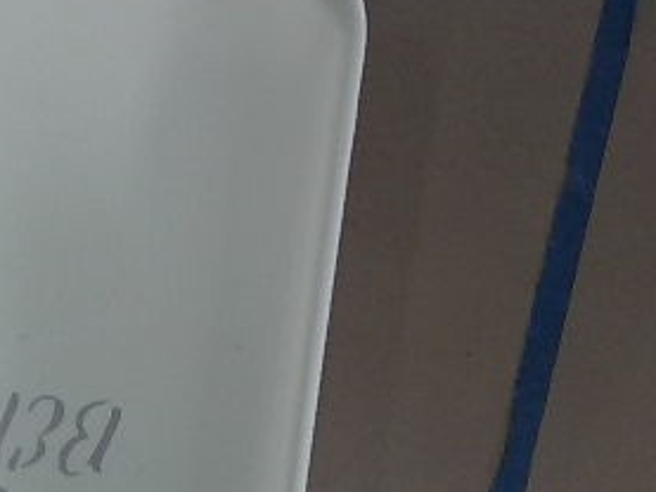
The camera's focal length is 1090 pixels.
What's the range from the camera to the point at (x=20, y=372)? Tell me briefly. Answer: Approximately 331 mm.
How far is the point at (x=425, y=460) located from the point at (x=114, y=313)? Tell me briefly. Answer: Estimated: 103 mm.
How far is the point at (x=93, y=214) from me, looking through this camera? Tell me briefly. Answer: The camera is 328 mm from the point at (x=93, y=214).
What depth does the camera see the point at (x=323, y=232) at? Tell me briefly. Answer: Close to 325 mm.
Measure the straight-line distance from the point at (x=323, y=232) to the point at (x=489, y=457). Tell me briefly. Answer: That's roughly 83 mm.
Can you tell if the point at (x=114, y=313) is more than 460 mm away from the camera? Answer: no
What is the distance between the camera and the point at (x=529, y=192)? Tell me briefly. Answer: Maybe 325 mm.
